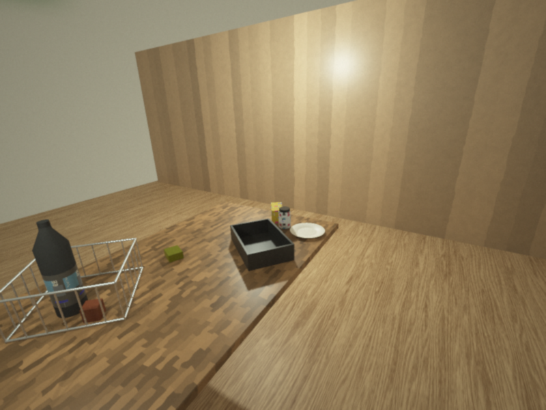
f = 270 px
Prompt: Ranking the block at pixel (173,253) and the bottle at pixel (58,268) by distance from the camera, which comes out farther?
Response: the block

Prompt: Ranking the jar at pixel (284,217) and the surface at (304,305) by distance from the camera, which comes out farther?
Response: the surface at (304,305)

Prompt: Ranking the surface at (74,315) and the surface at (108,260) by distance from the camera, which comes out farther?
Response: the surface at (108,260)

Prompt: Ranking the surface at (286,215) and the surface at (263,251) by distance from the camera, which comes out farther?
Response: the surface at (286,215)

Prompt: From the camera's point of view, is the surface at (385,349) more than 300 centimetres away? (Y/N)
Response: N

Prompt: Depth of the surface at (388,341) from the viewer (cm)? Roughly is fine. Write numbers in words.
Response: one hundred seventy-seven centimetres

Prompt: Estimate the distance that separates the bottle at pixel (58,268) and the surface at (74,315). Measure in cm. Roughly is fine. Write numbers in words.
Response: seventeen centimetres

